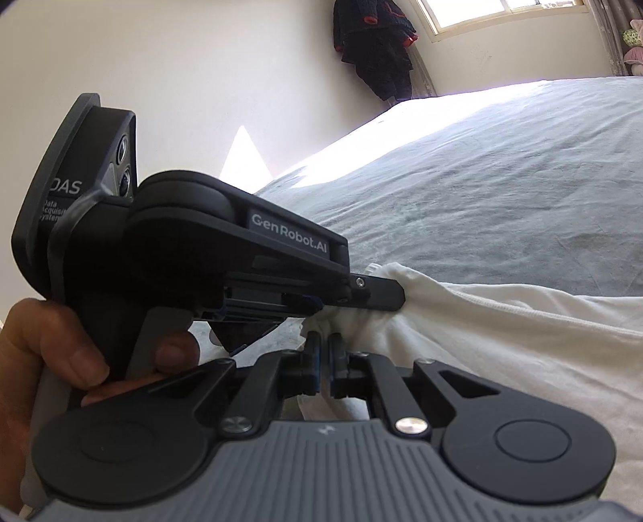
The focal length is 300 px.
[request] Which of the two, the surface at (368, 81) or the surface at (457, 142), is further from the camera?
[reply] surface at (368, 81)
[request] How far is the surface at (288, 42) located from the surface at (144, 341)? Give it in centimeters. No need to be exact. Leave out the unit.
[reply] 226
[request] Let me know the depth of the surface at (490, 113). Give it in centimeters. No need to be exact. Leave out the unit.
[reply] 67
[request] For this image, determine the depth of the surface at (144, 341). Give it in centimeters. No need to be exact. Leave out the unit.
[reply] 11
